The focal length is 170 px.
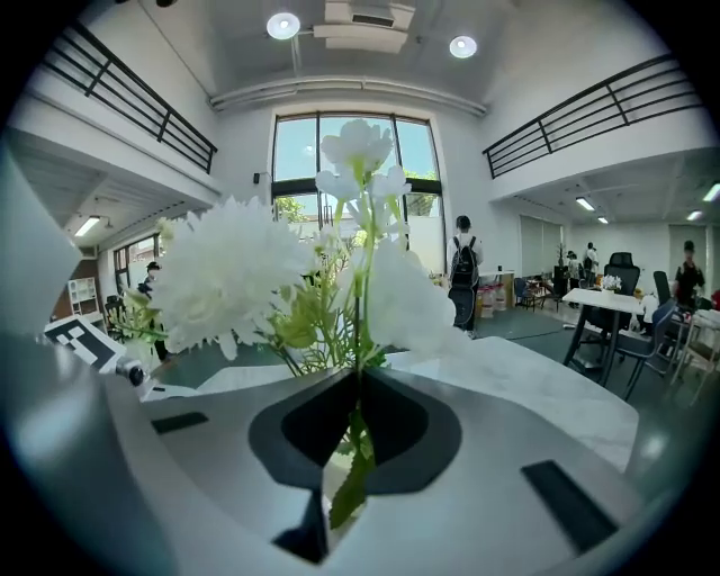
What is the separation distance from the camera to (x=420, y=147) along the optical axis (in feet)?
10.501

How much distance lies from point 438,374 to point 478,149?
16.939ft

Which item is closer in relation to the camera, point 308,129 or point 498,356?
point 498,356

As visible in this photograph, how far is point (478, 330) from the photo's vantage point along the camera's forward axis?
2.238 metres

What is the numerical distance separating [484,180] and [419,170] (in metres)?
1.650

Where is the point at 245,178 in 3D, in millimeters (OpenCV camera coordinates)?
(-2188, -2005, 2549)

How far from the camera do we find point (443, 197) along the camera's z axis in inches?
128.13

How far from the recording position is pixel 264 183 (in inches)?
103.28

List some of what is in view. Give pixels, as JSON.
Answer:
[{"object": "leaf", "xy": [349, 496]}]

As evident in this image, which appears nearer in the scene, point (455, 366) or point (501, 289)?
point (455, 366)

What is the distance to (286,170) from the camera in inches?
113.46

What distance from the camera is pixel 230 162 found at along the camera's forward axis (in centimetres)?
243.8

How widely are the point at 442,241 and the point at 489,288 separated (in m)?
1.409

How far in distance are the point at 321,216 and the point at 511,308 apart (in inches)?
177.00

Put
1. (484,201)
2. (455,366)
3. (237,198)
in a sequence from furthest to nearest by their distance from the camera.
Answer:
(484,201) > (237,198) > (455,366)

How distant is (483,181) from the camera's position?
312.8 centimetres

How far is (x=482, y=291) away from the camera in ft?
9.049

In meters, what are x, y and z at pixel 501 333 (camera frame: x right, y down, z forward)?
(2.087, 0.746, 2.034)
